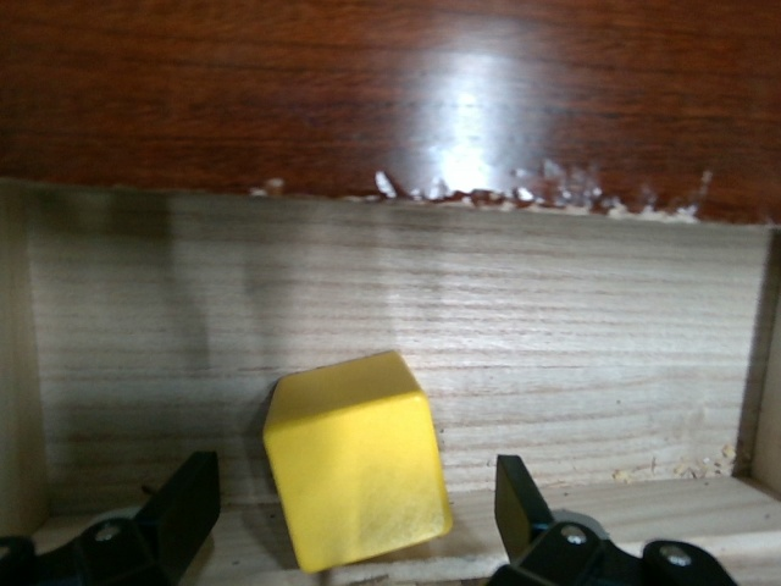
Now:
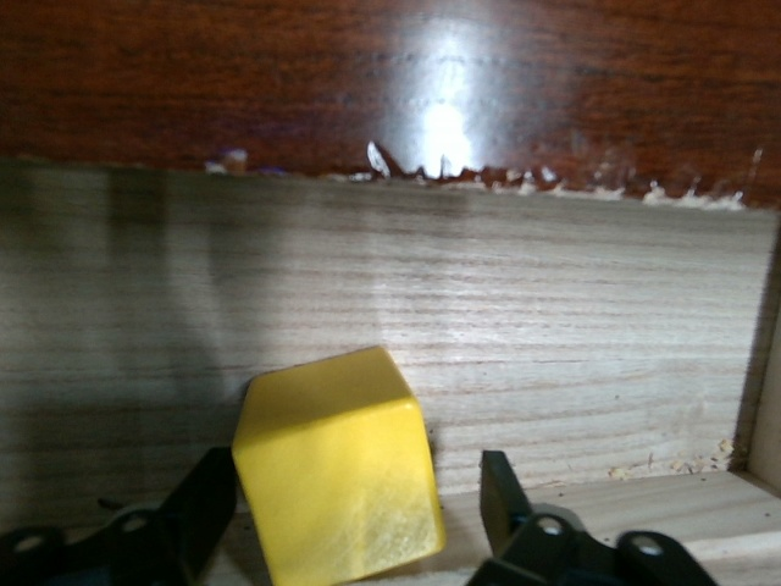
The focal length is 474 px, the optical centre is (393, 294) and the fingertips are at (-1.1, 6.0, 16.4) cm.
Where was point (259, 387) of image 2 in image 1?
[285, 386]
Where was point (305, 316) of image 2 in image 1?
[327, 323]
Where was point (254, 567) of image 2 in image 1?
[278, 549]
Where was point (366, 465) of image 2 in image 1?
[379, 451]
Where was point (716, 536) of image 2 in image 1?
[715, 534]
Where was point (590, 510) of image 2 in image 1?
[593, 509]
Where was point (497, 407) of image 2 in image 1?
[503, 409]
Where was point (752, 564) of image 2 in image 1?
[750, 562]
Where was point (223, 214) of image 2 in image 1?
[256, 232]
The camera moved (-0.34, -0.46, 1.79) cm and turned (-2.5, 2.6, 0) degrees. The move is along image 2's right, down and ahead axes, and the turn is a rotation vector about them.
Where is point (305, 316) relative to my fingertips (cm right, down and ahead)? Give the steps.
In image 1: (327, 323)
Lens distortion: small
Without the rotation = (327, 323) rotated by (2.5, -2.6, 0) degrees = (305, 302)
Disparity in y = 302 - 316 = -14 px
Pixels from centre = 302 - 294 = 8 px
Depth = (focal length * move down - pixels from centre * move ahead) / disparity = (474 * (-0.46) - 8 * 1.79) / (-14) = (-218.04 - 14.32) / (-14) = -232.36 / (-14) = 16.6 cm
Right of the camera = (x - centre x) * depth / focal length = (305 - 393) * 16.6 / 474 = -3.1 cm
Down from the camera = (y - centre y) * depth / focal length = (316 - 294) * 16.6 / 474 = 0.8 cm
From the fingertips = (right, down, depth) - fingertips = (-3.1, 0.8, 16.6) - (-1.1, 6.0, 16.4) = (-2.0, -5.2, 0.2) cm
Between the fingers? no
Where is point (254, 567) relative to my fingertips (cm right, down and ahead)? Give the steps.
In image 1: (278, 549)
Lens distortion: small
Without the rotation = (278, 549) rotated by (2.5, -2.6, 0) degrees = (258, 526)
Disparity in y = 526 - 567 = -41 px
Pixels from centre = 526 - 294 = 232 px
Depth = (focal length * move down - pixels from centre * move ahead) / disparity = (474 * (-0.46) - 232 * 1.79) / (-41) = (-218.04 - 415.28) / (-41) = -633.32 / (-41) = 15.4 cm
Right of the camera ~ -4.6 cm
Down from the camera ~ 9.0 cm
From the fingertips = (right, down, depth) - fingertips = (-4.6, 9.0, 15.4) - (-1.1, 6.0, 16.4) = (-3.5, 3.0, -1.0) cm
Between the fingers? no
